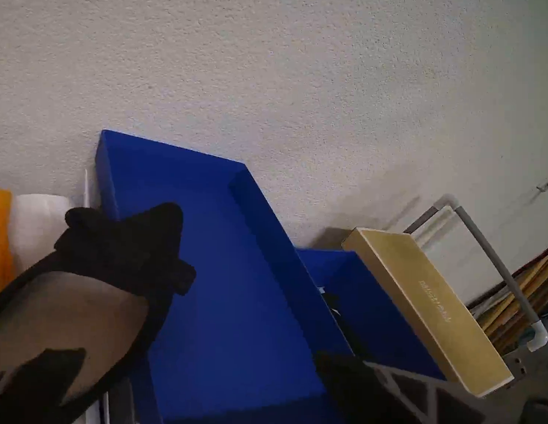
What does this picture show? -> A tilted close-up view from a gripper camera shows blue bins, a tan box and a grey pipe against a pale wall, with dark gripper parts along the edge.
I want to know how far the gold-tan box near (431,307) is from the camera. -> ~51.5 centimeters
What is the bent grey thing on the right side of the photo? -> It looks like a piece of pipe or tubing with a bend in it.
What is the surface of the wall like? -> Rough and bumpy
